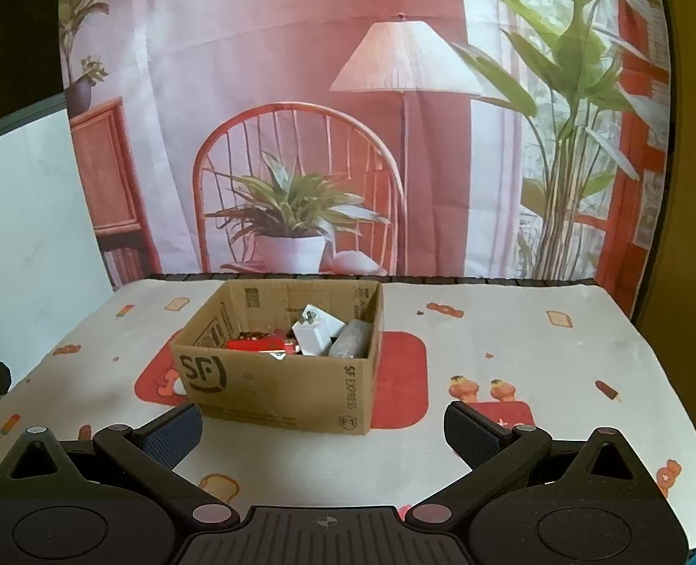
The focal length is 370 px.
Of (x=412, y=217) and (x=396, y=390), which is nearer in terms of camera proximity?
(x=396, y=390)

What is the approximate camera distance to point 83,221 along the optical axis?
3.499 feet

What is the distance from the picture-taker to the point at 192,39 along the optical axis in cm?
54.5

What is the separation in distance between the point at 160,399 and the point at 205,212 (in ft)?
1.374

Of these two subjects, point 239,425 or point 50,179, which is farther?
point 50,179

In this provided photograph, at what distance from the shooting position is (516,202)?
0.602m

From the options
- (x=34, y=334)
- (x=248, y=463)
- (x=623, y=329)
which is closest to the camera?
(x=248, y=463)

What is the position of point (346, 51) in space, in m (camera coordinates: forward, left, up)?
(0.528, -0.004, 0.377)

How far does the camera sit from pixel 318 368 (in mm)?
335

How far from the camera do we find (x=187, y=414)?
105 millimetres

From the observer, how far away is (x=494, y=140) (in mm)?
558

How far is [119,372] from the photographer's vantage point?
0.473 meters

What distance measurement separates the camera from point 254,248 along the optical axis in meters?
0.742

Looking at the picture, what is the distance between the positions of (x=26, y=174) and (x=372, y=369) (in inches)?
52.80

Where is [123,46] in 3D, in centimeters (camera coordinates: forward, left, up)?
(55.6, 44.2, 50.2)

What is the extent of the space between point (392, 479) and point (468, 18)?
63.8 cm

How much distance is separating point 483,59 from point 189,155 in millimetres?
560

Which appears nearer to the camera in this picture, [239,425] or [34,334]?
[239,425]

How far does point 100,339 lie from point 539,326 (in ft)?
2.383

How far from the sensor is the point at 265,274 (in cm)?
75.0

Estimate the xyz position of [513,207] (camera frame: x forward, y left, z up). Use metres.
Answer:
(0.609, -0.292, 0.135)

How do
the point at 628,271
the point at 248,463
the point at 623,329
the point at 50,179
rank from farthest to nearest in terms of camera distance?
the point at 50,179
the point at 628,271
the point at 623,329
the point at 248,463

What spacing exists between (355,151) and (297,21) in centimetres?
25.4
